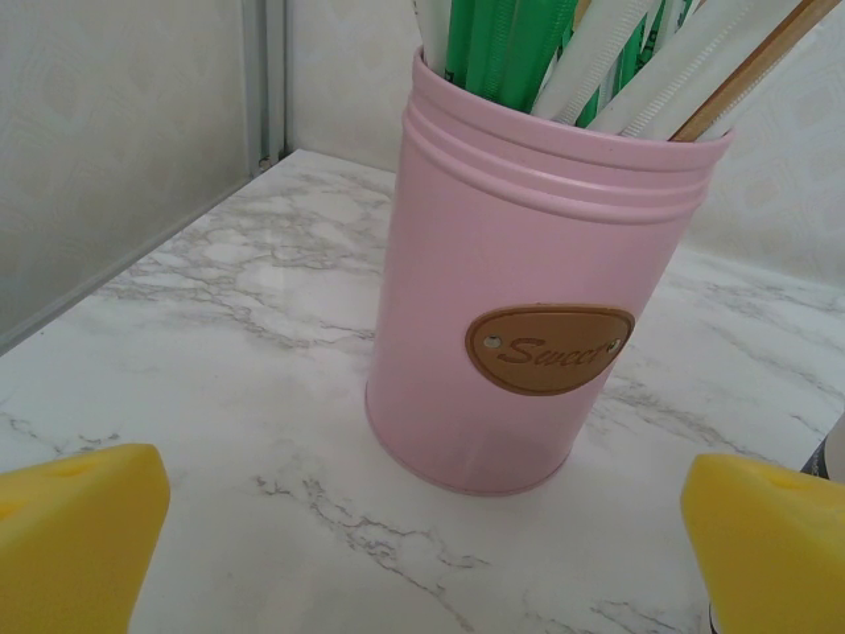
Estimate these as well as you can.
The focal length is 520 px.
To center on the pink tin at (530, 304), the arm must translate right.
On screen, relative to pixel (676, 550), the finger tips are higher.
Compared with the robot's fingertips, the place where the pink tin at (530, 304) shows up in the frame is higher.
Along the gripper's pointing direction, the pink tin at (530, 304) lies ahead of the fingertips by 7.2cm.
